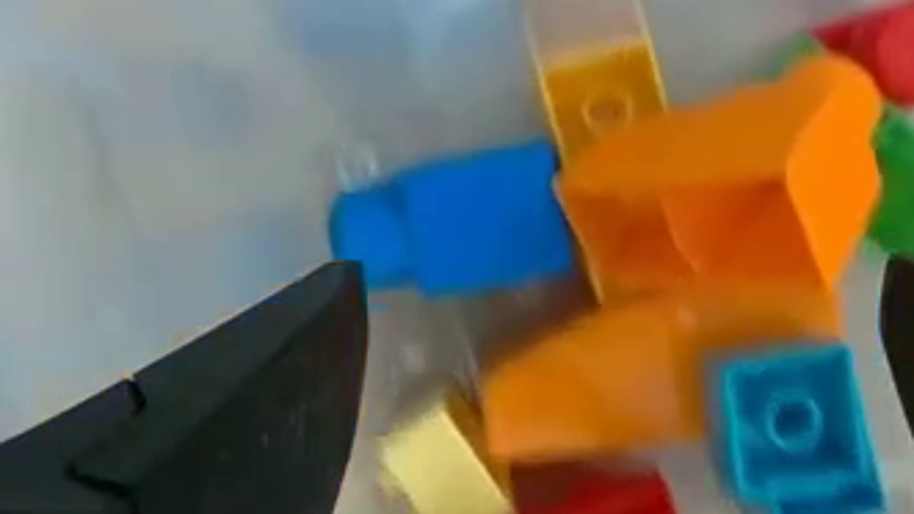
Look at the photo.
Measure the bricks for me, longest side.

7.3 cm

Guess how far the bricks is from the lens.

19.8 cm

Is the bricks's width under 3 cm? Return a boolean.

False

